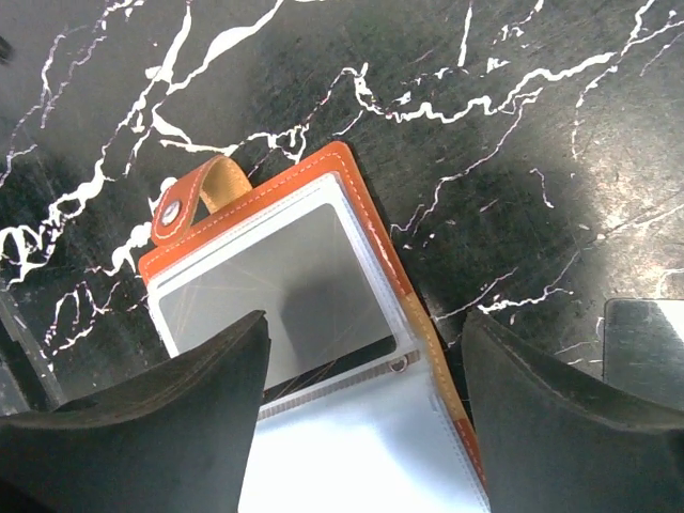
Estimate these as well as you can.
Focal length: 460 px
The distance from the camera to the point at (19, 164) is 22.6 centimeters.
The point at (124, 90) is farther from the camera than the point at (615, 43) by 7.1 centimeters.
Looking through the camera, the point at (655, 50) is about 12.2 centimeters away.
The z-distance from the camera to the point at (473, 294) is 14.9 centimeters.
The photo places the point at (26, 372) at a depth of 25.1 centimeters.
